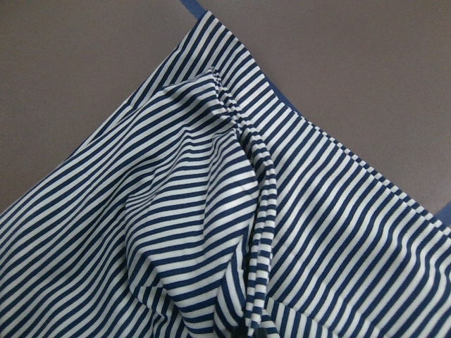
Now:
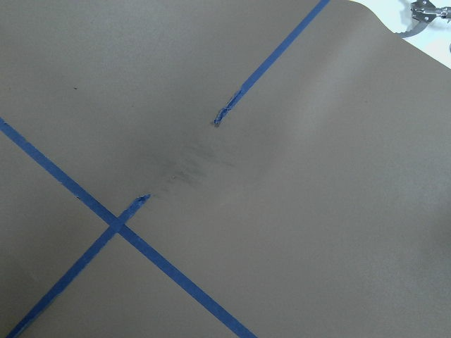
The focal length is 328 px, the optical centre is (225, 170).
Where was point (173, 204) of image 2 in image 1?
out of view
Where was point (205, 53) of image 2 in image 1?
out of view
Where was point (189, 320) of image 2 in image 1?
out of view
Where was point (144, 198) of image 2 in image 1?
out of view
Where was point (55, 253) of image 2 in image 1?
out of view
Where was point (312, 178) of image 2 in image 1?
out of view
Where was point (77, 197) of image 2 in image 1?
out of view
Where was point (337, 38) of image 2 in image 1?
out of view
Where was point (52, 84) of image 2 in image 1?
out of view
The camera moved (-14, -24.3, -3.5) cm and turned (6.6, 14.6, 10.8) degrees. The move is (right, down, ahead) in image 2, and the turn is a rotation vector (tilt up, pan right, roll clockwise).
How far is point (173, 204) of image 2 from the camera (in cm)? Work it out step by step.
In image 1: out of view, so can't triangulate
Depth by eye ≈ 32.9 cm
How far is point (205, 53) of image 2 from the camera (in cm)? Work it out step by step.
In image 1: out of view, so can't triangulate
Depth by eye ≈ 39.5 cm
